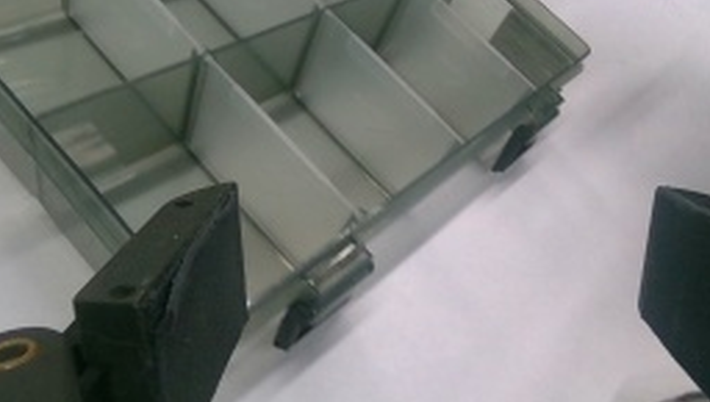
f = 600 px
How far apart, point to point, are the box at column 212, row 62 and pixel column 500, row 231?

It comes to 0.123m.

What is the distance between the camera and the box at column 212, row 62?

Roughly 0.164m.

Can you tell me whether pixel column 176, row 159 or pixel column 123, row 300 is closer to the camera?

Closer: pixel column 123, row 300

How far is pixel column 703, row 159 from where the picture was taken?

It's 0.305m away.

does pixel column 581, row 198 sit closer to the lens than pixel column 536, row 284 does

No

